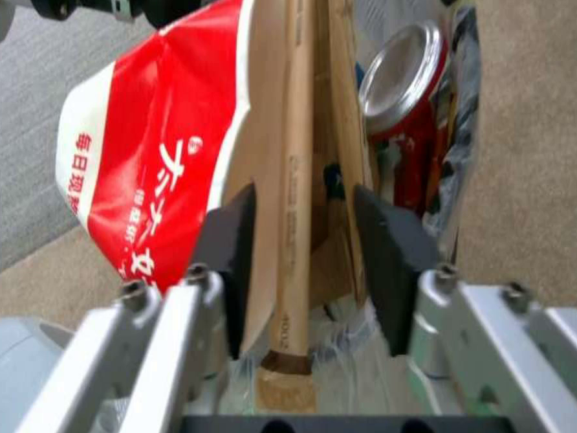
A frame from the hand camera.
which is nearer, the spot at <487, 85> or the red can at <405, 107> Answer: Comparing how far the spot at <487, 85> and the red can at <405, 107> are from the camera, the nearer is the red can at <405, 107>.
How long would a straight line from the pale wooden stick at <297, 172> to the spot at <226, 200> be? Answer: The straight-line distance between the pale wooden stick at <297, 172> and the spot at <226, 200> is 3.4 cm.
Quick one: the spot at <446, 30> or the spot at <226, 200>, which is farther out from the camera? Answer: Seen from the camera, of the spot at <226, 200> and the spot at <446, 30> the further one is the spot at <446, 30>.
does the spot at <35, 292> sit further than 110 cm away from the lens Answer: no
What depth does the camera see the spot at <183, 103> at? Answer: From the viewpoint of this photo, the spot at <183, 103> is 15.5 cm away.
